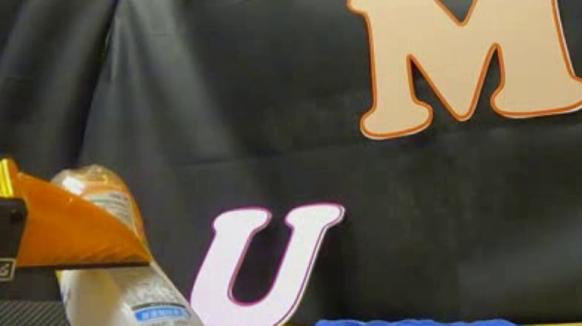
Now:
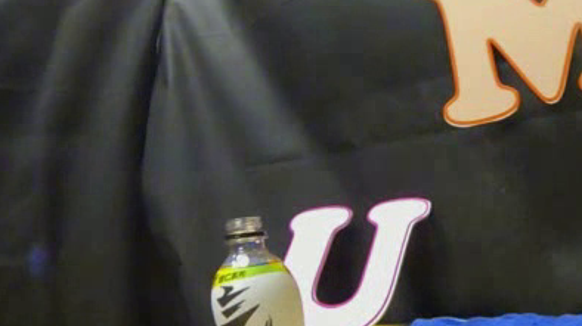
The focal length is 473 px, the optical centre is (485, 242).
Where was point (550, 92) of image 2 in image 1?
[462, 109]
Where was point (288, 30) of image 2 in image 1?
[228, 35]
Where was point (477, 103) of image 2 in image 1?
[392, 117]
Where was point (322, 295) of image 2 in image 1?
[237, 294]
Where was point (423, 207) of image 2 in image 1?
[337, 213]
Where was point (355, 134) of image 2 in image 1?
[279, 140]
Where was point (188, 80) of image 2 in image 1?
[130, 77]
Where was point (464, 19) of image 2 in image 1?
[388, 35]
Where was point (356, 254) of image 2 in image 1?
[272, 255]
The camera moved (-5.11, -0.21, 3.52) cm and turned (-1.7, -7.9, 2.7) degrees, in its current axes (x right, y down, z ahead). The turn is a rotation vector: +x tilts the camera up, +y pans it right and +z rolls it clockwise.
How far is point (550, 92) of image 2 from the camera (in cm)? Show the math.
In image 1: (462, 109)
Lens distortion: too large to triangulate
Depth ≈ 74.8 cm
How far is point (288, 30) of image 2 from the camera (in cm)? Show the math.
In image 1: (228, 35)
Lens distortion: too large to triangulate
Depth ≈ 92.5 cm
